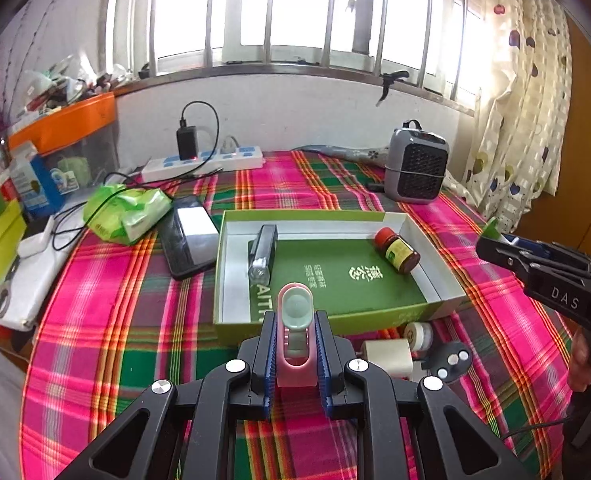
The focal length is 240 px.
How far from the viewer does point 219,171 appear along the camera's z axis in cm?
45.0

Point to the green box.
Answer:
(230, 254)

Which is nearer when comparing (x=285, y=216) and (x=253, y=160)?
(x=285, y=216)

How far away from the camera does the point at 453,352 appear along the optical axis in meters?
0.16

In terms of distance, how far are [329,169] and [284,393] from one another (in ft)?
1.42

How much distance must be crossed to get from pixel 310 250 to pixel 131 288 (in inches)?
8.24

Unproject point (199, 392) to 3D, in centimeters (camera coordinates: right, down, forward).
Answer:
(-3.0, 4.6, 6.0)

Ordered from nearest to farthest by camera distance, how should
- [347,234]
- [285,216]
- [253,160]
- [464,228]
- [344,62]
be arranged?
[285,216]
[347,234]
[464,228]
[253,160]
[344,62]

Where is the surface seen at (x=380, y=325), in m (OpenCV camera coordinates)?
(0.074, 0.073, 0.193)

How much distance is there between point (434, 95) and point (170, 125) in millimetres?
702

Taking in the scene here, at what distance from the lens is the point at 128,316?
0.19 metres

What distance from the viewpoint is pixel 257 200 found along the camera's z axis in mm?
359

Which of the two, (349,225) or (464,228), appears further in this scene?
(464,228)

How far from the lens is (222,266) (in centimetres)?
22.5

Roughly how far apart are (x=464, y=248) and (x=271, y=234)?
294mm

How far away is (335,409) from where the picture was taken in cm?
6.1

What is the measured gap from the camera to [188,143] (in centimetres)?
42.0

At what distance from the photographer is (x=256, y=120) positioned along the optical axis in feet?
1.72
